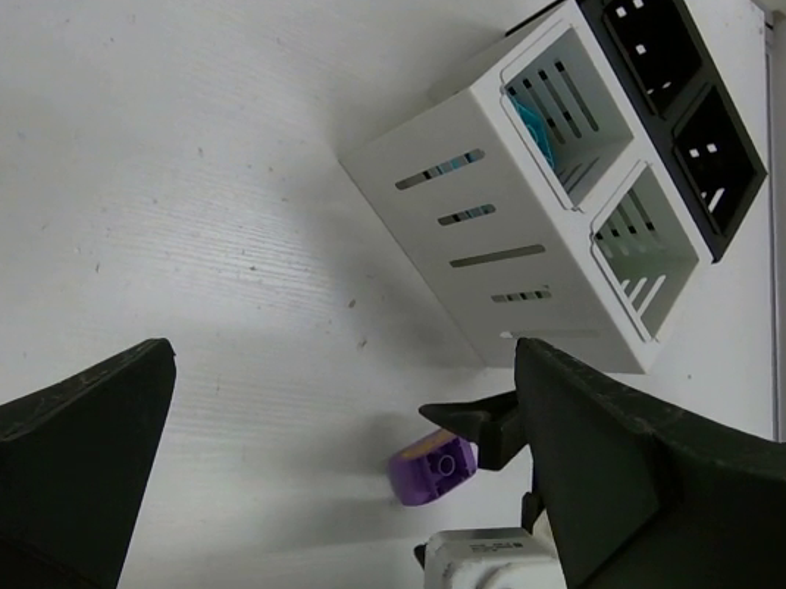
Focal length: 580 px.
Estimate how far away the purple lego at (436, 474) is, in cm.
37.6
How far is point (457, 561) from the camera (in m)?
0.189
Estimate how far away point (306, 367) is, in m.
0.352
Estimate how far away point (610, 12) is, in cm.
39.4
